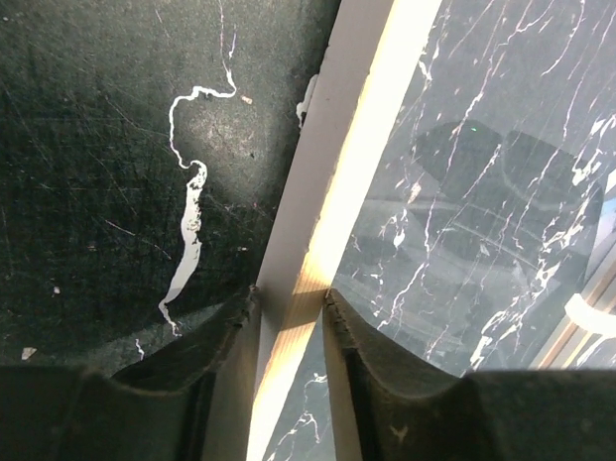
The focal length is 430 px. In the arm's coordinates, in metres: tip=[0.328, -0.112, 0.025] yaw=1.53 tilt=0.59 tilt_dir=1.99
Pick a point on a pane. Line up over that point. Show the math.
Pane: at (554, 79)
Where the gripper would land: (289, 293)
Gap right in the image: about 0.134 m
Gap up in the image: about 0.053 m
Image right, in the arm's axes = (cos(yaw), sin(yaw)) = (cos(1.53), sin(1.53)) = (0.041, 0.999)
Image up, in the arm's axes = (-sin(yaw), cos(yaw)) = (-0.999, 0.041)
Move = gap right * image right + gap up * image up = 0.134 * (0.041, 0.999) + 0.053 * (-0.999, 0.041) = (-0.047, 0.136) m
Target = tip + move = (0.328, -0.112) + (-0.047, 0.136) = (0.281, 0.024) m
Distance to move = sqrt((-0.047)^2 + 0.136^2) = 0.144 m
Lined up before moving (within 0.02 m)? 0.144 >= 0.02, so no
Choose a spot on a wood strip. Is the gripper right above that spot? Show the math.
Wood strip: at (382, 27)
Where the gripper would land: (289, 293)
Gap right in the image: about 0.024 m
Gap up in the image: about 0.083 m
Image right, in the arm's axes = (cos(yaw), sin(yaw)) = (cos(1.53), sin(1.53)) = (0.041, 0.999)
Image up, in the arm's axes = (-sin(yaw), cos(yaw)) = (-0.999, 0.041)
Move = gap right * image right + gap up * image up = 0.024 * (0.041, 0.999) + 0.083 * (-0.999, 0.041) = (-0.082, 0.027) m
Target = tip + move = (0.328, -0.112) + (-0.082, 0.027) = (0.246, -0.085) m
Distance to move = sqrt((-0.082)^2 + 0.027^2) = 0.086 m
Lined up (within 0.02 m)? 0.086 >= 0.02, so no
